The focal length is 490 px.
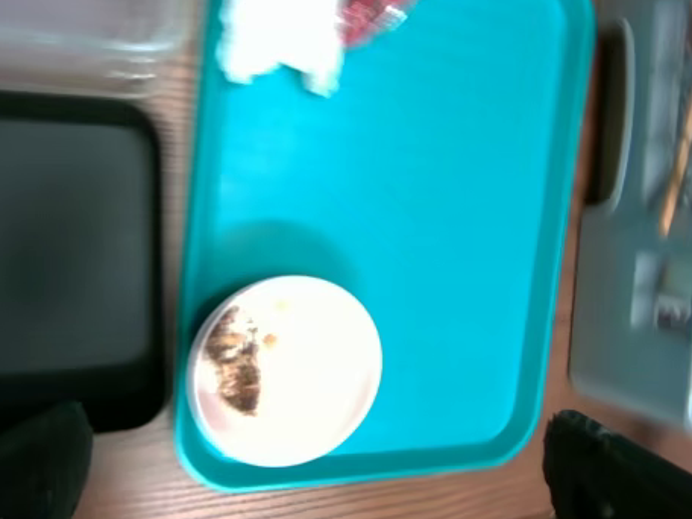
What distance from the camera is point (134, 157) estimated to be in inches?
11.51

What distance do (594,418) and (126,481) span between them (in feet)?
1.36

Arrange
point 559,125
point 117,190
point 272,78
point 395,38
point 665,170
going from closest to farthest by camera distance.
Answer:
point 117,190, point 272,78, point 395,38, point 665,170, point 559,125

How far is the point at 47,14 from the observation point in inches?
10.51

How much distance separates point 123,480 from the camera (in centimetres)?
31.0

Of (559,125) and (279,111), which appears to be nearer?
(279,111)

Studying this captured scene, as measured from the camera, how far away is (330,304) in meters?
0.33

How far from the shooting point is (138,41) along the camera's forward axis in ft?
0.94

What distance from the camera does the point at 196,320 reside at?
0.32 metres

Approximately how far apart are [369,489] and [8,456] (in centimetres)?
35.7

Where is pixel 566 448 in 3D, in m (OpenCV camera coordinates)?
(0.040, 0.034, 0.091)

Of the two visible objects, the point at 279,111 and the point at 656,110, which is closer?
the point at 279,111

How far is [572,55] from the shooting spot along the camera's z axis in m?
0.41

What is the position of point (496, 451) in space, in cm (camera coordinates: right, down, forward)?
(12.8, 16.3, 42.6)

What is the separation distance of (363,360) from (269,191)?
129 millimetres

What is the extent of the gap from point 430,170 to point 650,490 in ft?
1.06

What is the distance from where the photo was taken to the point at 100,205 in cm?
28.8

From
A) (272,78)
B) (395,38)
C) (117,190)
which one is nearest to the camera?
(117,190)

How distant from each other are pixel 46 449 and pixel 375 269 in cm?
29.8

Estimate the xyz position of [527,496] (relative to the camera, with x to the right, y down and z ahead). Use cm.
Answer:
(16.3, 21.4, 45.2)

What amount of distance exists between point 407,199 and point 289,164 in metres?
0.10

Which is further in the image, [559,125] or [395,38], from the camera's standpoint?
[559,125]

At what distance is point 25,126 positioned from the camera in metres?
0.27
